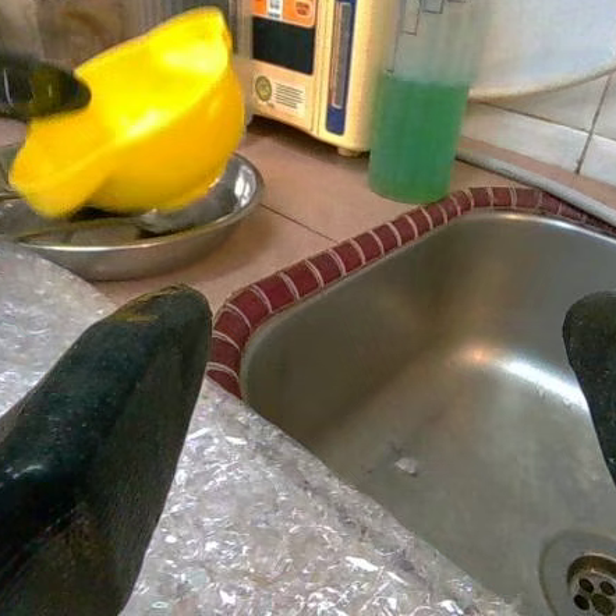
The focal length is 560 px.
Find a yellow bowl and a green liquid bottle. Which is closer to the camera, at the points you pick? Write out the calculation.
Yellow bowl: at (158, 134), depth ≈ 25.4 cm
Green liquid bottle: at (417, 120), depth ≈ 36.6 cm
Comparison: 25.4 < 36.6
Closer: yellow bowl
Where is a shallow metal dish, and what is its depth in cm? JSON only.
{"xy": [120, 252], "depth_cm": 25.3}
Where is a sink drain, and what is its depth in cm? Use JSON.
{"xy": [594, 574], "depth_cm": 34.3}
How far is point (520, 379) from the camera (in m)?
0.459
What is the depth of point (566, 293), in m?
0.432
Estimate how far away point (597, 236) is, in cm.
40.9
